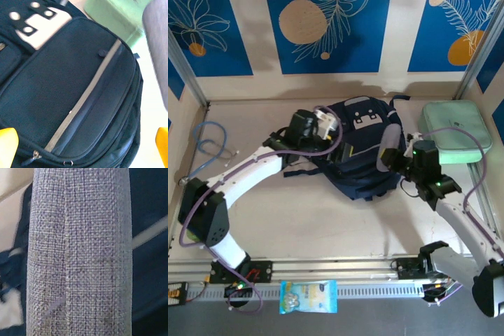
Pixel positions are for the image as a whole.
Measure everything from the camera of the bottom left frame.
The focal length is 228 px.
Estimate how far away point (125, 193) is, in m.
0.063
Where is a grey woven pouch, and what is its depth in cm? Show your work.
Position in the image: (77, 247)
Edge pixels: (27, 270), (131, 270)
Apparent size = 131 - 27 = 104 px
Physical size ≈ 3.0 cm
Depth = focal length × physical size / apparent size = 228 × 3.0 / 104 = 6.6 cm
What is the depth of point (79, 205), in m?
0.061
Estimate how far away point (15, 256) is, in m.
0.414
